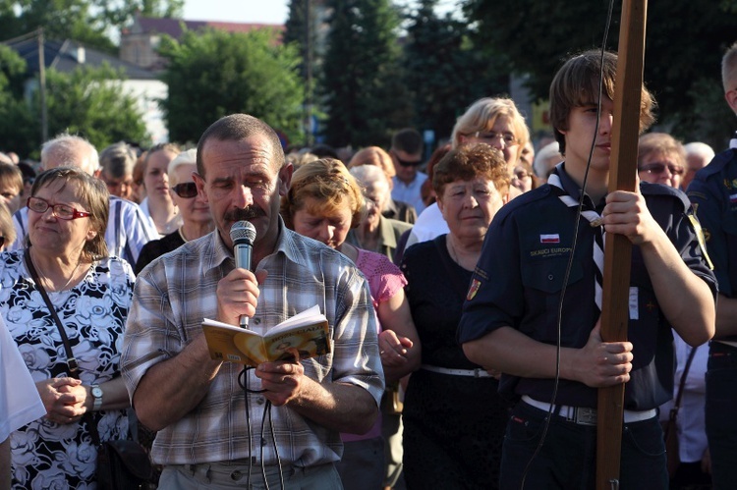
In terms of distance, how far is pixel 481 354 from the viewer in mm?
3928

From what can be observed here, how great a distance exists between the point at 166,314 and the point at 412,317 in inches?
80.7

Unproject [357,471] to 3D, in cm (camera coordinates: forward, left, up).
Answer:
(535, 5, -110)

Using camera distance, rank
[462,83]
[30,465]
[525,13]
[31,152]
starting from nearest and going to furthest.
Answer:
[30,465] → [525,13] → [462,83] → [31,152]

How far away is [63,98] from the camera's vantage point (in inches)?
2945

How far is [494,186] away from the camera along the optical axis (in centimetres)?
558

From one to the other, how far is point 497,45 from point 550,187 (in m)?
24.1

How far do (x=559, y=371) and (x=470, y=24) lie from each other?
84.4 ft

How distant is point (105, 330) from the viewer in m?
4.91

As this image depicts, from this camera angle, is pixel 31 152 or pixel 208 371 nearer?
pixel 208 371

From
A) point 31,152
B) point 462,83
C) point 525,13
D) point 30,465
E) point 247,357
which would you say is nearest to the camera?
point 247,357

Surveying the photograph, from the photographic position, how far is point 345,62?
65.7 m

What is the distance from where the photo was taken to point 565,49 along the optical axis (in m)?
25.6

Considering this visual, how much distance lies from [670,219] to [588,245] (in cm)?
31

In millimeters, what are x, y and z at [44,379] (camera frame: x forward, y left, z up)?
(4730, 1391, -578)

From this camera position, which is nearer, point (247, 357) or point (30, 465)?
point (247, 357)

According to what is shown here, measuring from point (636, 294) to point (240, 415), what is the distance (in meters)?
1.41

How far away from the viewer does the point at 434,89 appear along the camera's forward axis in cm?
5712

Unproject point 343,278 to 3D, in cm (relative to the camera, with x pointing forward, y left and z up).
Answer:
(375, 9, -11)

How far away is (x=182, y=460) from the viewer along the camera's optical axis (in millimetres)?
3562

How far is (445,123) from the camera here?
192 feet

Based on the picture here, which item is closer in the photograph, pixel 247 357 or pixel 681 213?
pixel 247 357

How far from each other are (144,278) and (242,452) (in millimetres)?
654
